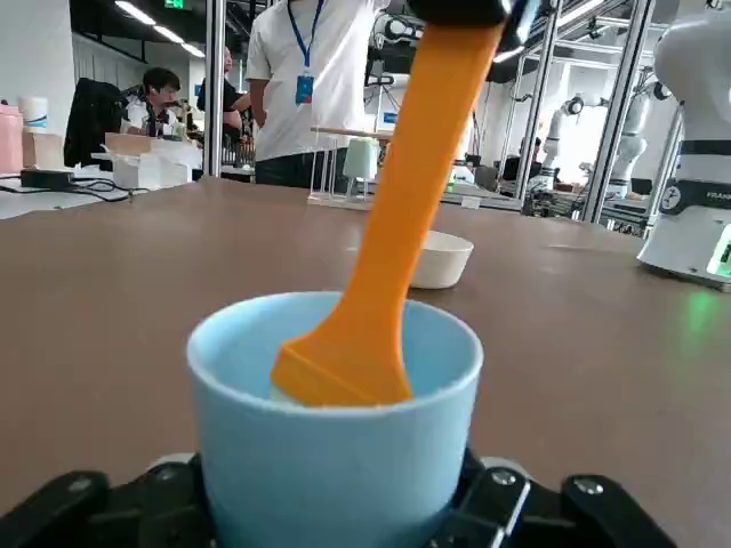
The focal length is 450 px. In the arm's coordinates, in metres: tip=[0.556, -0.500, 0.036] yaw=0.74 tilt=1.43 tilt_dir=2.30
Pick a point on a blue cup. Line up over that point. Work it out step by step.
Blue cup: pixel (298, 476)
Spot straight below the gripper: (334, 517)
Gap right in the image ≈ -0.007 m
Gap up in the image ≈ -0.071 m (as if seen from straight overhead; perspective puts the point's pixel above the landing spot)
Image right, in the arm's axes = (cos(yaw), sin(yaw)) = (cos(0.74), sin(0.74)) = (0.738, 0.674)
Image up, in the arm's axes = (-sin(yaw), cos(yaw)) = (-0.674, 0.738)
Move = gap right * image right + gap up * image up = -0.007 * (0.738, 0.674) + (-0.071) * (-0.674, 0.738) = (0.043, -0.057) m
Target = tip + move = (0.556, -0.500) + (0.043, -0.057) = (0.599, -0.557) m
Length of the move = sqrt(0.043^2 + (-0.057)^2) = 0.071 m
Lined up to begin with (within 0.02 m)? 0.071 >= 0.02, so no
